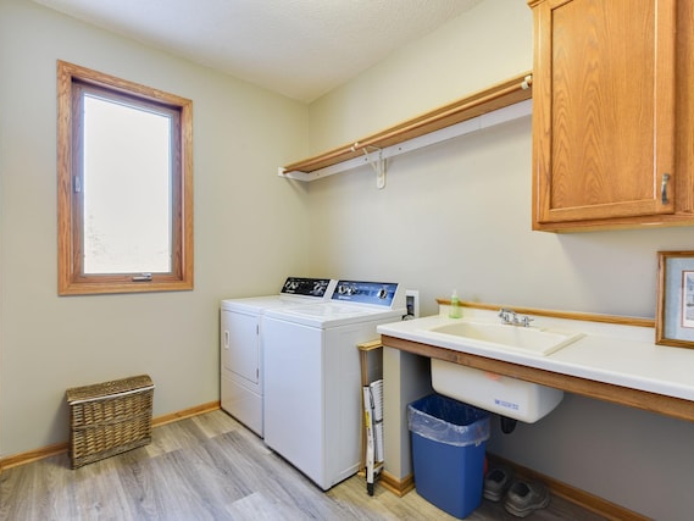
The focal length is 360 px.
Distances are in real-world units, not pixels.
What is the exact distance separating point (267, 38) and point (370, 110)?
84 cm

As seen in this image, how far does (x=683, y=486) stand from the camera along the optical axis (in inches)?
54.3

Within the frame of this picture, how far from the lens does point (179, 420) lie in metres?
2.59

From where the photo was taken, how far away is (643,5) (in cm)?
118

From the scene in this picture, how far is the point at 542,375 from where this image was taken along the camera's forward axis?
1.22m

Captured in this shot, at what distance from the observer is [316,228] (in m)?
3.25

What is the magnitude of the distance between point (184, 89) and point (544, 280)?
2721mm

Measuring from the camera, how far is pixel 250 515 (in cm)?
163

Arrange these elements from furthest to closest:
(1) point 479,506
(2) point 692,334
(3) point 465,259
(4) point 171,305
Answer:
(4) point 171,305 → (3) point 465,259 → (1) point 479,506 → (2) point 692,334

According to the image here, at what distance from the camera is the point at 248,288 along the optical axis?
9.71 ft

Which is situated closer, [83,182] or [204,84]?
[83,182]

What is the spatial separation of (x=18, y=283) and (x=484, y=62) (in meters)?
2.91

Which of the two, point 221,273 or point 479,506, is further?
point 221,273

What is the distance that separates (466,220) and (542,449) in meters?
1.27

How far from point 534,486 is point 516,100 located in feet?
6.26

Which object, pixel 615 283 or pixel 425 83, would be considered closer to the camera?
pixel 615 283

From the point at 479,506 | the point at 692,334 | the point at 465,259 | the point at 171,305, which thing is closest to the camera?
the point at 692,334

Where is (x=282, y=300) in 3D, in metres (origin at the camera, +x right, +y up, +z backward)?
(-0.49, -0.31, -2.73)

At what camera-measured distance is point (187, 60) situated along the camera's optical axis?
2656 millimetres

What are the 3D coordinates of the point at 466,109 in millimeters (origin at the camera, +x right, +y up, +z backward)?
(621, 784, -1822)

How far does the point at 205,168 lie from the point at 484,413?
8.19ft

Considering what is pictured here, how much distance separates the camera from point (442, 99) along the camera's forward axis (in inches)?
87.3

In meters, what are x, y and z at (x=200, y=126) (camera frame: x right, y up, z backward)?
(-1.10, 1.01, -2.71)
